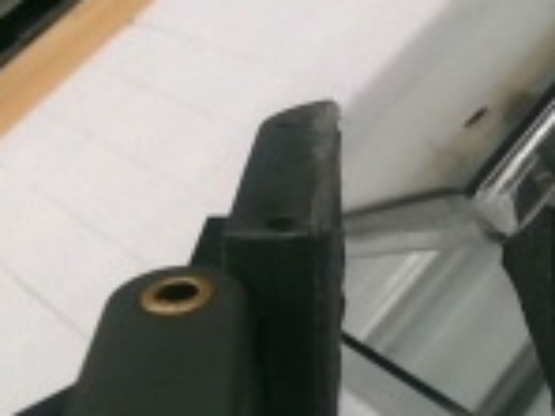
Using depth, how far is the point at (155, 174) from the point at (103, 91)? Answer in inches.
2.9 inches

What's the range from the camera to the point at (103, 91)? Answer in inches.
14.4 inches

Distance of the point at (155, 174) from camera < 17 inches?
Yes

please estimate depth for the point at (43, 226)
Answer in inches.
12.6 inches

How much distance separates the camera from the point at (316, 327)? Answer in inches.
3.2 inches

